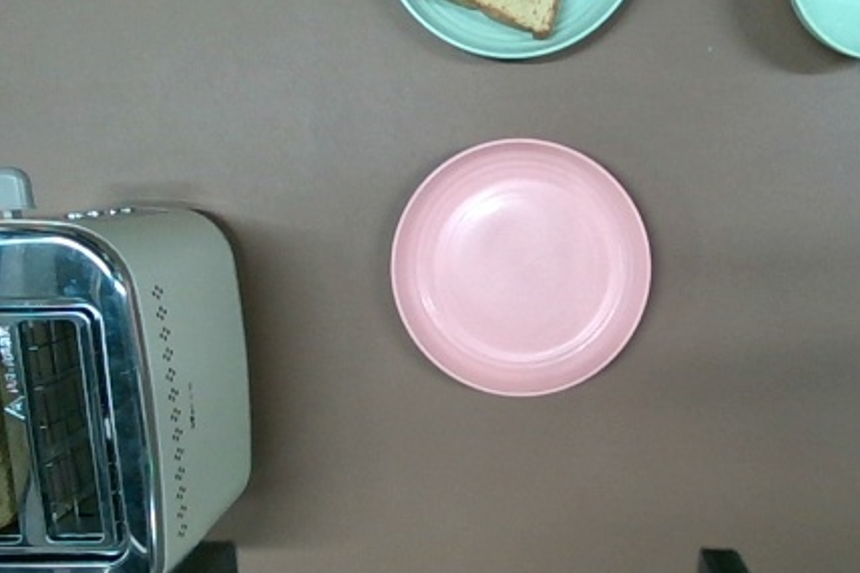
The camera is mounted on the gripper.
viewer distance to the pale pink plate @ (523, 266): 61.6 centimeters
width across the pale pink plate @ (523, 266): 20.2 centimeters
